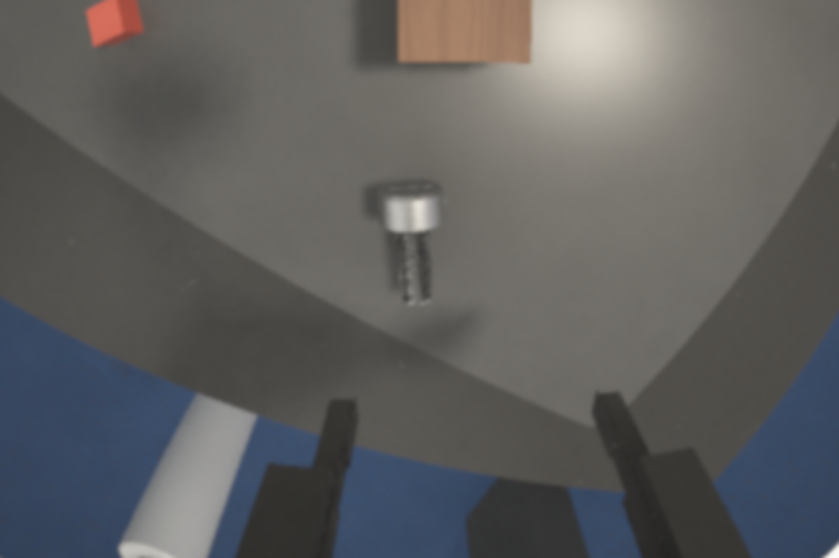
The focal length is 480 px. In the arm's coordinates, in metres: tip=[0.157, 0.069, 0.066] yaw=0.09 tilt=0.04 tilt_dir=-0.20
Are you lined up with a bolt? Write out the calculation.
Bolt: pixel (413, 245)
Going straight down, the gripper lands at: (456, 287)
Error right in the picture: about -0.022 m
Error up in the picture: about 0.033 m
Picture right, in the arm's axes = (cos(yaw), sin(yaw)) = (cos(0.09), sin(0.09)) = (0.996, 0.090)
Picture up, in the arm's axes = (-sin(yaw), cos(yaw)) = (-0.090, 0.996)
Move = error right * picture right + error up * picture up = -0.022 * (0.996, 0.090) + 0.033 * (-0.090, 0.996) = (-0.025, 0.031) m
New position = tip + move = (0.157, 0.069) + (-0.025, 0.031) = (0.132, 0.100) m
Length of the move = sqrt((-0.025)^2 + 0.031^2) = 0.040 m
Lined up (within 0.02 m)? 0.040 >= 0.02, so no
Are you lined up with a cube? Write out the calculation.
Cube: pixel (115, 20)
Going straight down, the gripper lands at: (456, 287)
Error right in the picture: about -0.161 m
Error up in the picture: about 0.148 m
Picture right, in the arm's axes = (cos(yaw), sin(yaw)) = (cos(0.09), sin(0.09)) = (0.996, 0.090)
Picture up, in the arm's axes = (-sin(yaw), cos(yaw)) = (-0.090, 0.996)
Move = error right * picture right + error up * picture up = -0.161 * (0.996, 0.090) + 0.148 * (-0.090, 0.996) = (-0.174, 0.133) m
New position = tip + move = (0.157, 0.069) + (-0.174, 0.133) = (-0.017, 0.202) m
Length of the move = sqrt((-0.174)^2 + 0.133^2) = 0.219 m
Lined up (within 0.02 m)? 0.219 >= 0.02, so no
